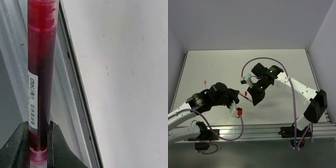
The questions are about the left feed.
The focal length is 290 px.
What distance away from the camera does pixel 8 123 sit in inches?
16.44

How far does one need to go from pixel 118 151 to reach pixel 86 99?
0.240 ft

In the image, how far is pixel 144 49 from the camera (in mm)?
300

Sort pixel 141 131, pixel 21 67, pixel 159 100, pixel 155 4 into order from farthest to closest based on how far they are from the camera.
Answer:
pixel 21 67 > pixel 141 131 > pixel 159 100 > pixel 155 4

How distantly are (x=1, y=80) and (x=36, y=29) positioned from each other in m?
0.317

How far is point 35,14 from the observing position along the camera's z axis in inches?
3.59

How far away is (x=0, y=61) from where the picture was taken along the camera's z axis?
0.384 metres

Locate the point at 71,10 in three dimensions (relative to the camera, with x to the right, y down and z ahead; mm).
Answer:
(-15, -80, 318)

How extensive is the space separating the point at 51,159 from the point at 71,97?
261 millimetres

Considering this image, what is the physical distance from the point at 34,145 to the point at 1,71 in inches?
11.27

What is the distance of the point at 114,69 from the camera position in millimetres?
320

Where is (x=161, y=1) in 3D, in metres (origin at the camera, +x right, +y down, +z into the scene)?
(0.071, -0.076, 0.279)

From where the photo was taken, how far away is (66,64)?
35.2 cm

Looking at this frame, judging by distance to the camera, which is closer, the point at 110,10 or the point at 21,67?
the point at 110,10

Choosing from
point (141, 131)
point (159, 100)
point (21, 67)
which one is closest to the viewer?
point (159, 100)

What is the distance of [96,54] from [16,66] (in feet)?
0.376

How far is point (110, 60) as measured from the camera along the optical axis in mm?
318

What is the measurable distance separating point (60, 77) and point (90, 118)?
6.2 centimetres

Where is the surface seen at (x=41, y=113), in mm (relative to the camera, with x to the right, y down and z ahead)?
(-18, 12, 120)

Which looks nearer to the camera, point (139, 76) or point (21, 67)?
point (139, 76)

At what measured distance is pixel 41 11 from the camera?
0.091 meters

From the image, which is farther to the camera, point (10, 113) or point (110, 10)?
point (10, 113)

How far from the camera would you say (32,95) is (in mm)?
113
